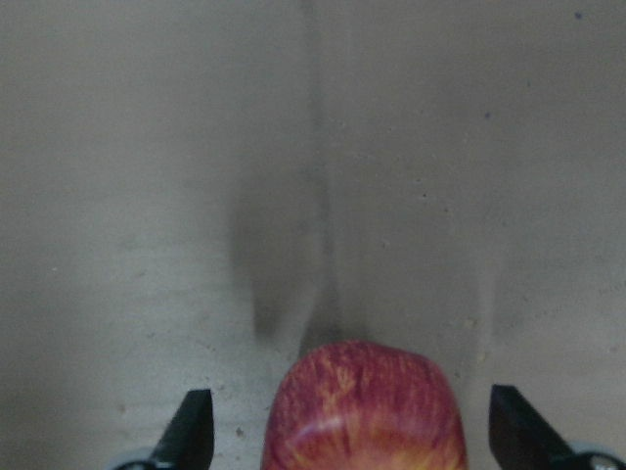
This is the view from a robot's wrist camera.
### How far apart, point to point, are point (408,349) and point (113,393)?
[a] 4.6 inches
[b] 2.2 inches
[a]

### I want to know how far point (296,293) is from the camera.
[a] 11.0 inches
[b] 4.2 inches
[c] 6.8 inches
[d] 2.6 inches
[c]

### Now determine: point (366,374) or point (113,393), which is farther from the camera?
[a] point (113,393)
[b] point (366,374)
[a]

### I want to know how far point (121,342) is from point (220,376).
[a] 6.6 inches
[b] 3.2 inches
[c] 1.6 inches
[c]

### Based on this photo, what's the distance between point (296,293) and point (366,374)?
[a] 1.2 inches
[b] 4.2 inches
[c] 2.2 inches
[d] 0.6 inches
[c]

